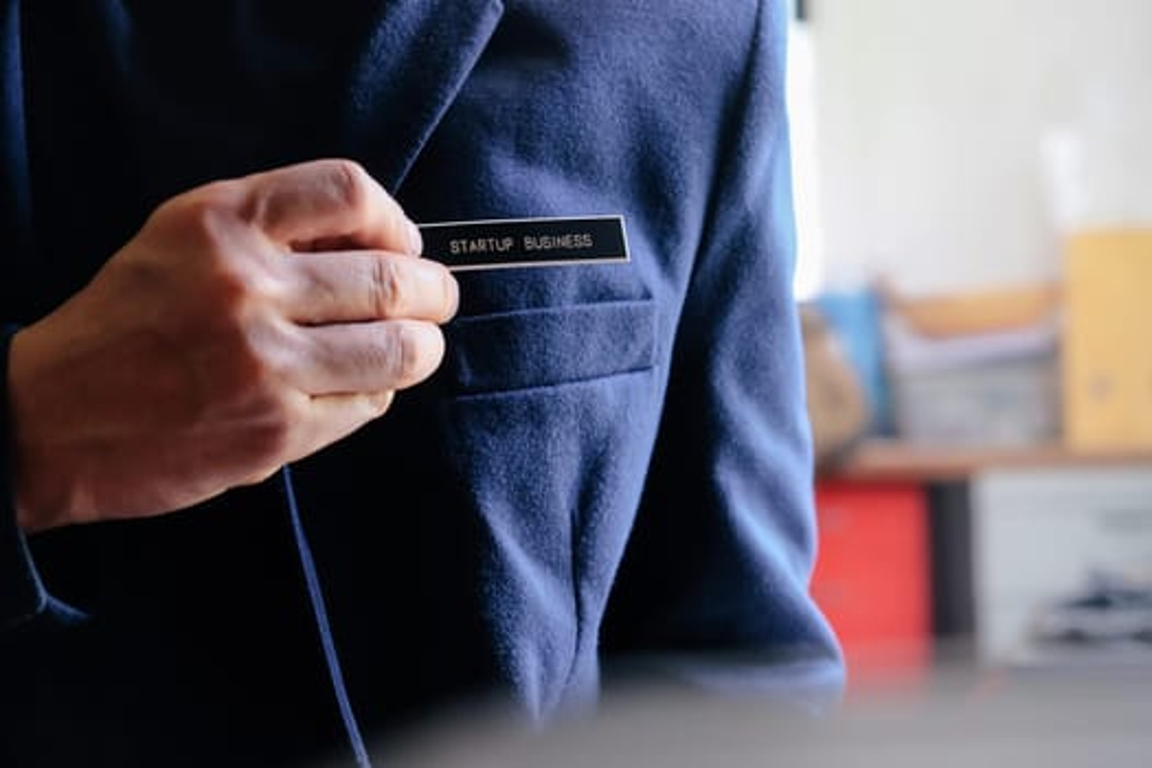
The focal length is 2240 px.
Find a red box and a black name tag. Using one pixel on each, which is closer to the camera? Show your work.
Red box: pixel (876, 578), depth ≈ 233.2 cm
Black name tag: pixel (525, 242), depth ≈ 75.1 cm
Depths: 75.1 < 233.2
Closer: black name tag
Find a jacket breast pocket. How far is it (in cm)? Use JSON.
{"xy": [549, 345], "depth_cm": 75.8}
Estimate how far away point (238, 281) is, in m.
0.618
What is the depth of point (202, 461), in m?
0.634
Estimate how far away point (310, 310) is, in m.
0.631
